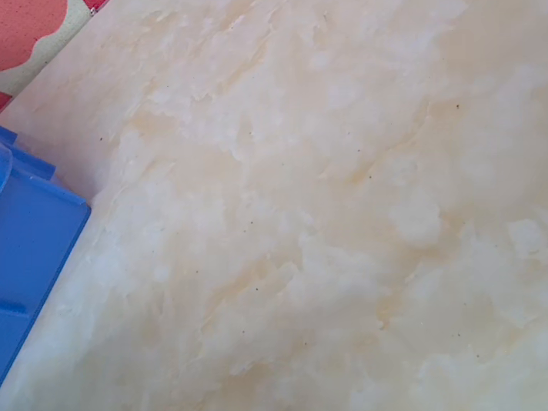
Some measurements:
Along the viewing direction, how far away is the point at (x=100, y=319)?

Approx. 0.381 m

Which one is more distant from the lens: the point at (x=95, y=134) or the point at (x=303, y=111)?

The point at (x=95, y=134)

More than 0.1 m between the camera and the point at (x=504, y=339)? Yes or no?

Yes

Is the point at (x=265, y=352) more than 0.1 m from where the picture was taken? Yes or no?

Yes

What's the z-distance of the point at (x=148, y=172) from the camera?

Approx. 0.401 m

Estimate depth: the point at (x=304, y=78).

Approx. 0.342 m

